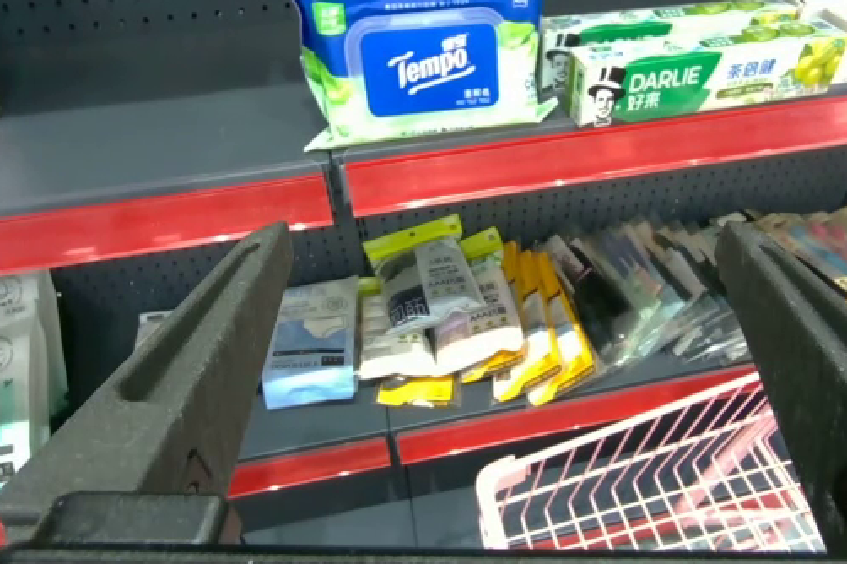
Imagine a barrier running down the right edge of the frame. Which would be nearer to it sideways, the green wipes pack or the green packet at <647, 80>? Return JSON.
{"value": "the green packet"}

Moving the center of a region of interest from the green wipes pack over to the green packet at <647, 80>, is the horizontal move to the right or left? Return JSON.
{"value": "right"}

